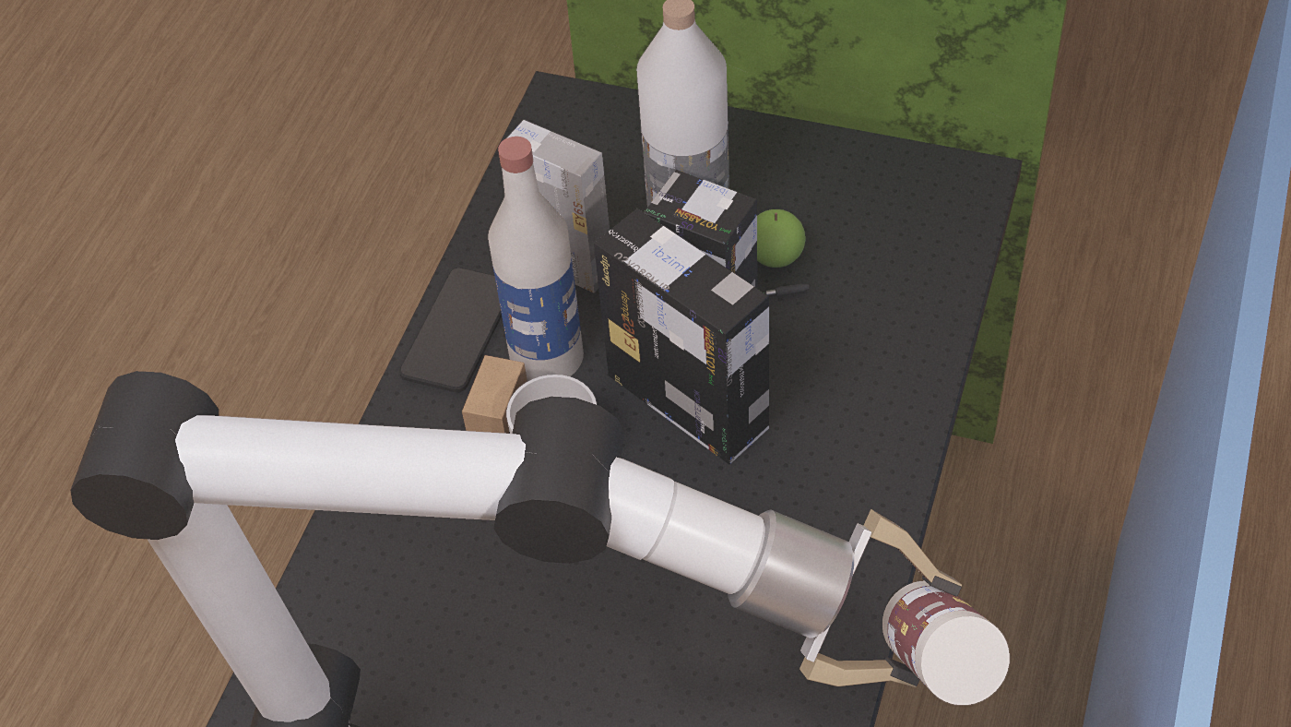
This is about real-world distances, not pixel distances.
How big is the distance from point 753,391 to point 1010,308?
790 millimetres

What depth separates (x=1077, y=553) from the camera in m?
2.550

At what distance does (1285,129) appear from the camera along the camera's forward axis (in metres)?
1.407

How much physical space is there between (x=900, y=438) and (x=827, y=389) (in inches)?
3.63

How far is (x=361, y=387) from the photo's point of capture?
2796mm

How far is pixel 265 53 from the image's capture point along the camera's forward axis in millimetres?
3271

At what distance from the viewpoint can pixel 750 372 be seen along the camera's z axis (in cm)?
171.6

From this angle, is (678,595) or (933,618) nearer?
(933,618)

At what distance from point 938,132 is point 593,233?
0.555 m

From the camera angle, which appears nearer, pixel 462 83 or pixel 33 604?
pixel 33 604

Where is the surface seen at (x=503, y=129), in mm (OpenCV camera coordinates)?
(-242, -396, 3120)

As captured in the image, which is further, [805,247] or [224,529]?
[805,247]

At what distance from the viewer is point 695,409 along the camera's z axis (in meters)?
1.772

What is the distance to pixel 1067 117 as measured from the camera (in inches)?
120.77

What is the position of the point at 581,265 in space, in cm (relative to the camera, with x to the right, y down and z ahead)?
(-6.7, -10.2, 191.4)

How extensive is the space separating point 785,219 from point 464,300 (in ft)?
1.136

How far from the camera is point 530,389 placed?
178.2 centimetres

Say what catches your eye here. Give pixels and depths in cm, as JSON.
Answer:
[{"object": "phone", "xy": [455, 332], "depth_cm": 190.6}, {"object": "plug", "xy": [788, 290], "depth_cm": 191.8}]
